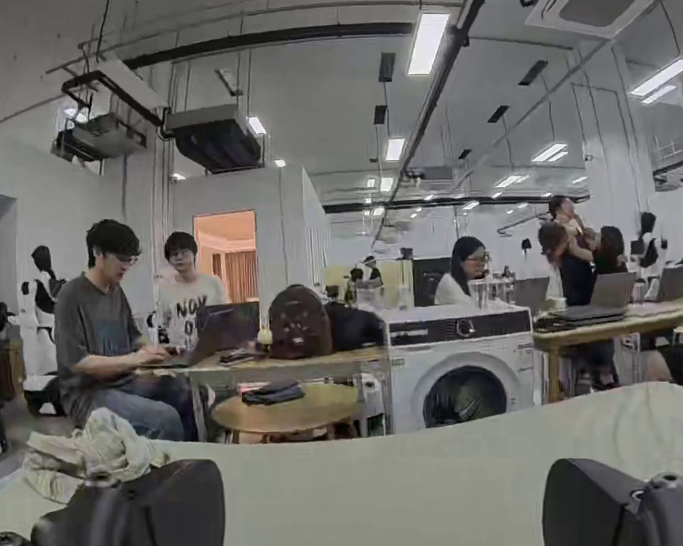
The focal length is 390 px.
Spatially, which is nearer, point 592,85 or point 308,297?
point 308,297

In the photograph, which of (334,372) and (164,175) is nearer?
(334,372)

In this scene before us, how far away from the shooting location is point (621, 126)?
5346 millimetres

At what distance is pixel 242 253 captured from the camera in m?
6.37

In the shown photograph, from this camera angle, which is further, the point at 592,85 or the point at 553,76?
the point at 553,76

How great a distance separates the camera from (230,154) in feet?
18.74

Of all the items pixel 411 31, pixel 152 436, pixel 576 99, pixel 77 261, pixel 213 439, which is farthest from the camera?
pixel 576 99

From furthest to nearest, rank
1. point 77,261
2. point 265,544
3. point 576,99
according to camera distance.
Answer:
point 576,99, point 77,261, point 265,544

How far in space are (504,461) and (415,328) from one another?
0.71 m

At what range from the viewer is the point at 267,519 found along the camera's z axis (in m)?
0.61

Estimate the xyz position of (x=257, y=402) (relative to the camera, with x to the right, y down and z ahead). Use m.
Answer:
(-0.438, 0.657, 1.888)

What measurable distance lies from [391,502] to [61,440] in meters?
0.76

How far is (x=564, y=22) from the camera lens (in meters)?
2.67

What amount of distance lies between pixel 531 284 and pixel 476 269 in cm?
40.6

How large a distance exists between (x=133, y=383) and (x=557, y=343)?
1.81 meters

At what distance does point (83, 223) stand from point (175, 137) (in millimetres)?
1835

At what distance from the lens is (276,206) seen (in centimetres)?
634.5

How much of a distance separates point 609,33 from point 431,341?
3.65 m

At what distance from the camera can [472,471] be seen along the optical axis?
72.0 centimetres

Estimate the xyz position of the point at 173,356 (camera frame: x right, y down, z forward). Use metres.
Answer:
(-0.688, 0.333, 1.465)

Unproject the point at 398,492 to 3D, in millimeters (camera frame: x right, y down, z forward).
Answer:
(107, 436, 681)

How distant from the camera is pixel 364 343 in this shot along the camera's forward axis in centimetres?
154.3

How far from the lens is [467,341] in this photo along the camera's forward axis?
1.39 meters
